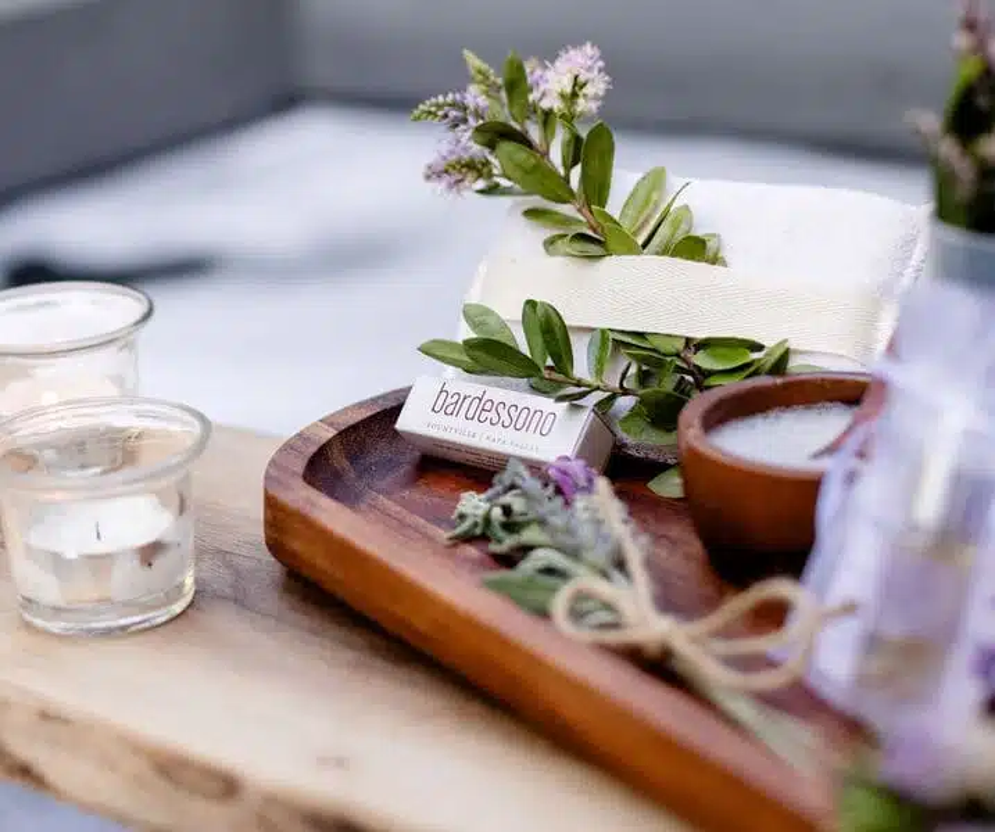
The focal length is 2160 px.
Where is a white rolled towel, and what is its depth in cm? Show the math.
Pixel: (762, 287)
Edges: (471, 287), (920, 266)
Size in pixels = sqrt((920 - 471)**2 + (287 - 266)**2) = 449 px
Physical size ~ 15.7 cm
Distance from the camera = focal length * physical size / size in pixels = 2160 * 15.7 / 449 = 75.5 cm
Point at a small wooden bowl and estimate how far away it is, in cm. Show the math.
Pixel: (750, 484)
Edges: (725, 551), (786, 376)
Size in pixels = sqrt((786 - 725)**2 + (551 - 376)**2) = 185 px
Physical size ~ 5.6 cm
Distance from the camera = focal length * physical size / size in pixels = 2160 * 5.6 / 185 = 65.4 cm
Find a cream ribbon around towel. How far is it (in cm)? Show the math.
Pixel: (690, 302)
Edges: (482, 275), (890, 327)
Size in pixels = sqrt((890 - 482)**2 + (327 - 275)**2) = 411 px
Physical size ~ 14.3 cm
Distance from the camera = focal length * physical size / size in pixels = 2160 * 14.3 / 411 = 75.2 cm
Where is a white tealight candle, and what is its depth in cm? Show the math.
Pixel: (103, 551)
Edges: (15, 565), (183, 540)
Size in pixels = sqrt((183 - 15)**2 + (565 - 540)**2) = 170 px
Physical size ~ 5.4 cm
Distance from the camera = focal length * physical size / size in pixels = 2160 * 5.4 / 170 = 68.6 cm
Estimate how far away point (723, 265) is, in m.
0.764
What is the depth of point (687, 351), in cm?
75.4
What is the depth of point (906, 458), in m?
0.595
